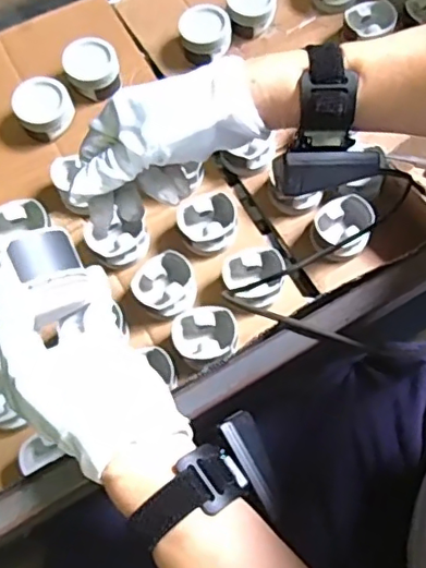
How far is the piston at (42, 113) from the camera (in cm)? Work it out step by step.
Opposite edges: (42, 76), (42, 141)
Physical span ~ 9.3 cm
Span in pixels = 141 - 76 = 65 px
Focal length ~ 620 px
Distance = focal length * physical span / span in pixels = 620 * 9.3 / 65 = 88.7 cm
